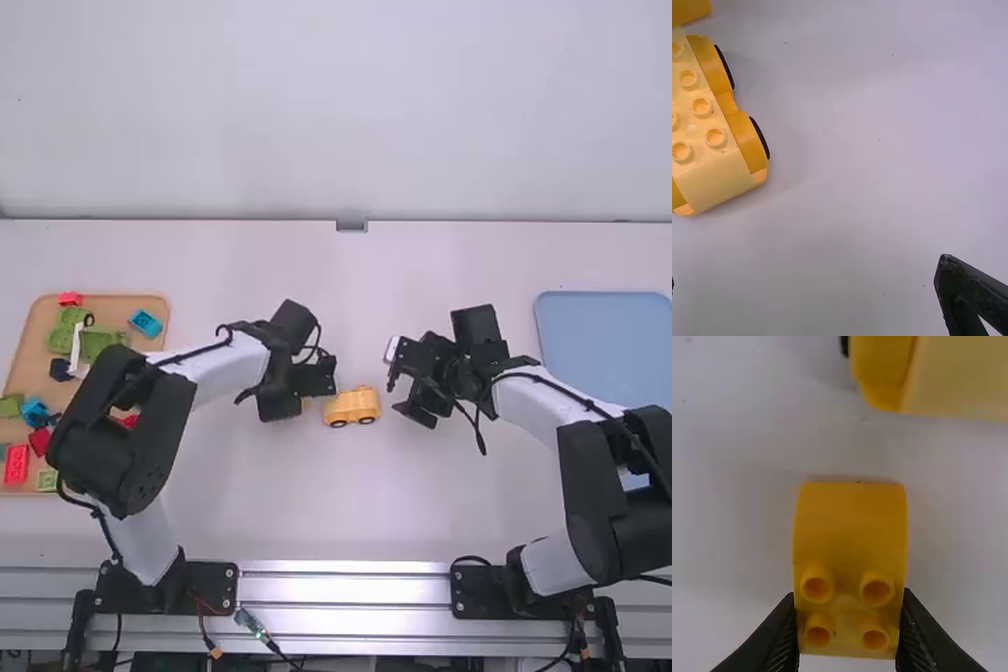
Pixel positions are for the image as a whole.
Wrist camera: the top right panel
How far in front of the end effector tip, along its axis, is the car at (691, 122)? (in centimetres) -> 5.2cm more.
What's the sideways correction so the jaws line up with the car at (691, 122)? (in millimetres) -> Roughly 51mm left for the car at (691, 122).
